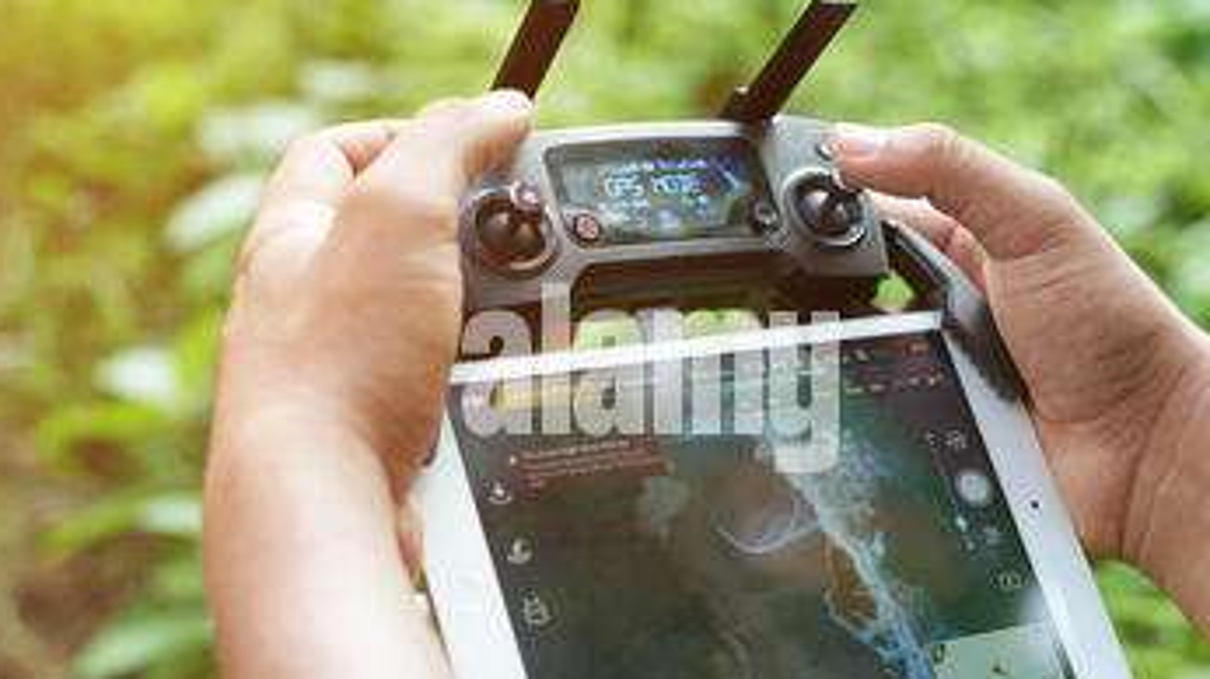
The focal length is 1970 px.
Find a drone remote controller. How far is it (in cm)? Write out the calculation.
Position in the image: (697, 204)
Edge pixels: (487, 176), (984, 302)
Size in the image = sqrt((984 - 487)^2 + (302 - 176)^2) = 513 px
Real size: about 18.1 cm
Depth = focal length * real size / size in the image = 1970 * 18.1 / 513 = 69.5 cm
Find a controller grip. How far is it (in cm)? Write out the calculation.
Position in the image: (956, 306)
Edge pixels: (886, 218), (1026, 400)
Size in the image = sqrt((1026 - 886)^2 + (400 - 218)^2) = 230 px
Real size: about 8.3 cm
Depth = focal length * real size / size in the image = 1970 * 8.3 / 230 = 71.1 cm
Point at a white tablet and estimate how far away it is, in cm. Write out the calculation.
Position in the image: (753, 565)
Edge pixels: (431, 565), (1089, 579)
Size in the image = sqrt((1089 - 431)^2 + (579 - 565)^2) = 658 px
Real size: about 21.7 cm
Depth = focal length * real size / size in the image = 1970 * 21.7 / 658 = 65.0 cm
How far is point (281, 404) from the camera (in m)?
0.580
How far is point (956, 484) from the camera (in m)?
0.682
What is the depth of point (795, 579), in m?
0.649
